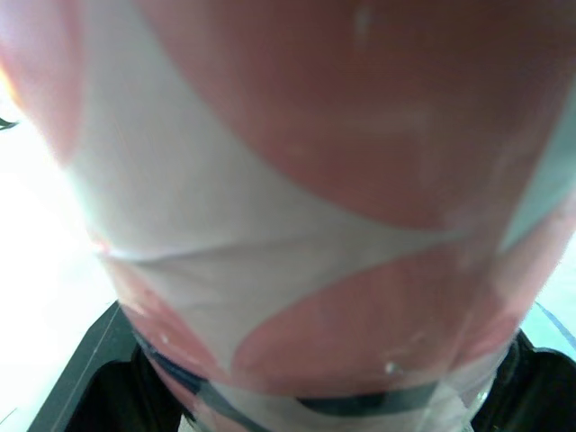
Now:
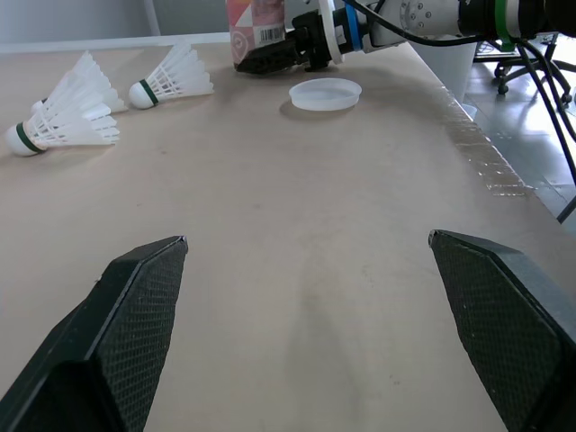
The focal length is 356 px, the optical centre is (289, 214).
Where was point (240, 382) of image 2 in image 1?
out of view
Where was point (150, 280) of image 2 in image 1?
on the gripper
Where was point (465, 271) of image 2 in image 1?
on the gripper
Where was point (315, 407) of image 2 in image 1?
out of view
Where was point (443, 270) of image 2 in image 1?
on the gripper
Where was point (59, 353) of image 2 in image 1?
on the gripper
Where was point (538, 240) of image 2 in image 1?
out of view
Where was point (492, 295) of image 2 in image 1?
on the gripper
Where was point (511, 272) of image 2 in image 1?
on the gripper
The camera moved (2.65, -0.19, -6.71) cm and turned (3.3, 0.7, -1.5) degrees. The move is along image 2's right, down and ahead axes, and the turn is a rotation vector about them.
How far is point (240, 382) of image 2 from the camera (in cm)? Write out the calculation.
In image 1: out of view, so can't triangulate
Depth by eye ≈ 13.3 cm
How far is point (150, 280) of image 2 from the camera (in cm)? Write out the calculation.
In image 1: it moves with the camera, so can't triangulate
Depth by eye ≈ 7.6 cm
